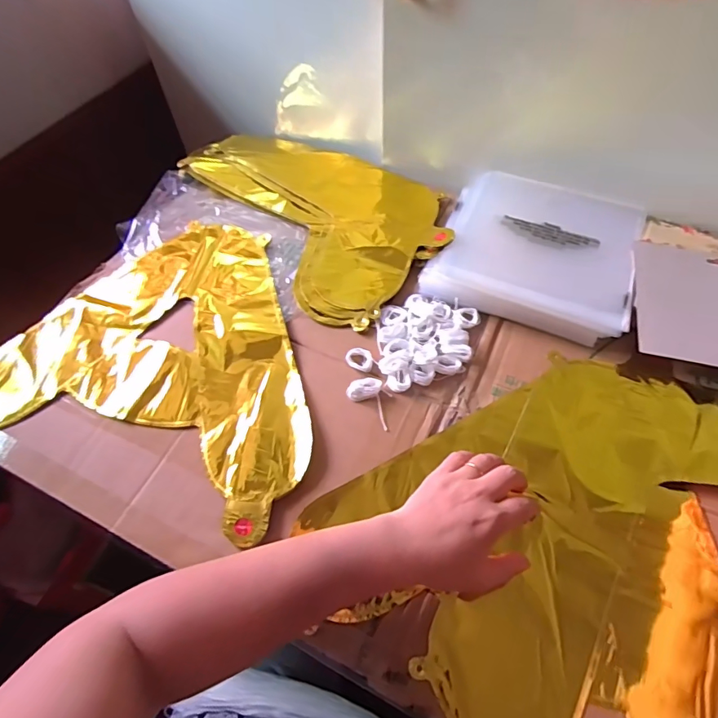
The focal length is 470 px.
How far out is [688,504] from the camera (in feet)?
1.40

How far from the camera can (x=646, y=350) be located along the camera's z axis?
488 mm

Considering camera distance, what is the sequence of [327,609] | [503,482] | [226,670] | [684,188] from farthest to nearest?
[684,188] > [503,482] > [327,609] > [226,670]

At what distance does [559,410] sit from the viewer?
1.568 feet

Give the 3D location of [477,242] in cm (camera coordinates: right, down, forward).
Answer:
(14.6, -14.3, 58.1)

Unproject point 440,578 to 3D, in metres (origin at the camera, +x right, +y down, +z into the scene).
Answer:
(0.062, 0.168, 0.362)

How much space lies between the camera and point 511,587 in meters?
0.40

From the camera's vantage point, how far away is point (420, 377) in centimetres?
50.3

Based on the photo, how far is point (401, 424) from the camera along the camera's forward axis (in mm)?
481

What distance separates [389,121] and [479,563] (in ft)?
1.86

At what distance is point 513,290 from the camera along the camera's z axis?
1.787ft

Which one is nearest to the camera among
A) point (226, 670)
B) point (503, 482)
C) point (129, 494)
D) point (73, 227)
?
point (226, 670)

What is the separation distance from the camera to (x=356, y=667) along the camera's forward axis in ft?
1.26

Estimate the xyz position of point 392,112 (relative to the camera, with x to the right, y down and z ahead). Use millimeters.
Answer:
(46, -335, 642)

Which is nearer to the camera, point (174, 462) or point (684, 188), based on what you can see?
point (174, 462)

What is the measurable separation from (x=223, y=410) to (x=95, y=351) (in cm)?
18.1

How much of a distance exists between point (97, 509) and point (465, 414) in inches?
14.59

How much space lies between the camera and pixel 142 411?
1.649 ft

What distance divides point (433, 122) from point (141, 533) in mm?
607

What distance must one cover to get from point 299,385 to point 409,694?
0.940ft

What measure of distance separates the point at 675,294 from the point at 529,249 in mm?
165

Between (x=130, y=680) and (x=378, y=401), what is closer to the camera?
(x=130, y=680)
